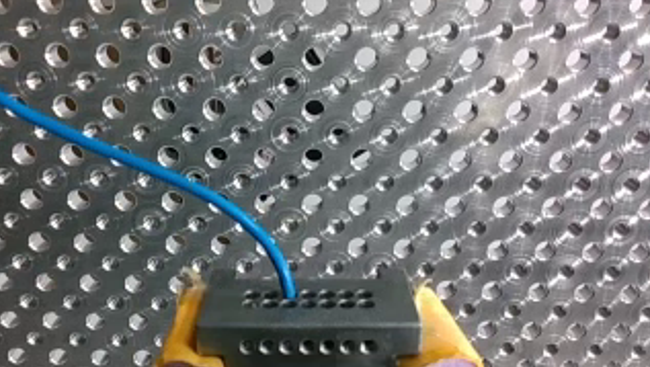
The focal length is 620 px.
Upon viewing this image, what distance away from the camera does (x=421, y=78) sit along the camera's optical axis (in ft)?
0.81

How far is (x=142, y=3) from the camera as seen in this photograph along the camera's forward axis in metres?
0.23

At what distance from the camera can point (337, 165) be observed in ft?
0.84

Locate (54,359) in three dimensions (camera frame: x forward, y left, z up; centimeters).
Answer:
(28.8, 13.0, -8.5)

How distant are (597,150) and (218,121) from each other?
0.15m

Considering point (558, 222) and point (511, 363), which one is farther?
point (511, 363)

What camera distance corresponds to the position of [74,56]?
0.24 m

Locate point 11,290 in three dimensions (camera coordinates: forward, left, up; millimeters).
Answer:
(275, 143, -49)

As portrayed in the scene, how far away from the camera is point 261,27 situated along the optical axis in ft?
0.78

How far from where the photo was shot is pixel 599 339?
28.5 centimetres

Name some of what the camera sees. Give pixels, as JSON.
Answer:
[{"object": "grey connector block", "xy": [302, 306]}, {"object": "blue cable", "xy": [66, 132]}]

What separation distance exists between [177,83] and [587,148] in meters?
0.17

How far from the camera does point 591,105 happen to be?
0.25m

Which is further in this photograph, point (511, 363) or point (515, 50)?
point (511, 363)

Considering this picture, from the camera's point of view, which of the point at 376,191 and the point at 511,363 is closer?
the point at 376,191

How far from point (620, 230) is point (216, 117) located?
0.576ft

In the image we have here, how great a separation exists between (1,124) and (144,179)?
61 millimetres

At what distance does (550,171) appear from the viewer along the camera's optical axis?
25.8cm
